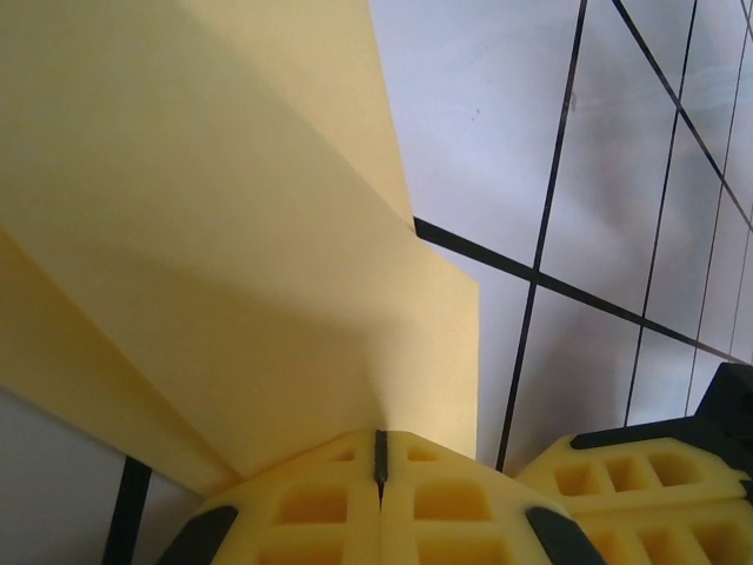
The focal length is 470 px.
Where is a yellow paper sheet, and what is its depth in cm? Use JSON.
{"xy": [239, 258], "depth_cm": 7.4}
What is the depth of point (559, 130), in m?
0.138
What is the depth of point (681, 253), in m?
0.235
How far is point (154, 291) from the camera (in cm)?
6.6
